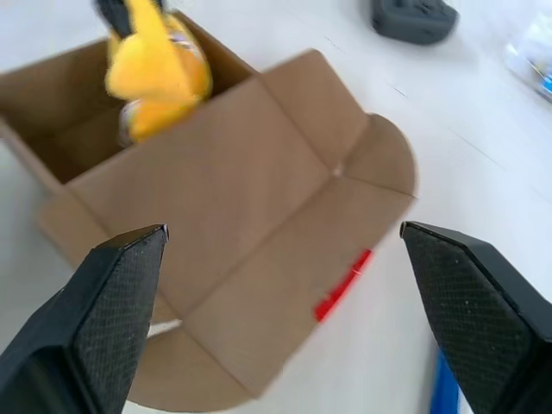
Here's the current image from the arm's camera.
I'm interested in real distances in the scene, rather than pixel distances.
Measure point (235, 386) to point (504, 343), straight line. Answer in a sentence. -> My estimate is 13.5 cm.
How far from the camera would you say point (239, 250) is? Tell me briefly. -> Around 20.8 cm.
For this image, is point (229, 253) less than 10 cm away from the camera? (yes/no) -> no
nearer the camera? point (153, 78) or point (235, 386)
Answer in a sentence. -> Point (235, 386) is closer to the camera.
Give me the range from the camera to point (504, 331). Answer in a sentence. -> It's roughly 6.1 cm from the lens.
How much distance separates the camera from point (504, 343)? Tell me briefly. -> Roughly 6.1 cm from the viewpoint.
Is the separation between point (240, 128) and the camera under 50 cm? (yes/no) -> yes
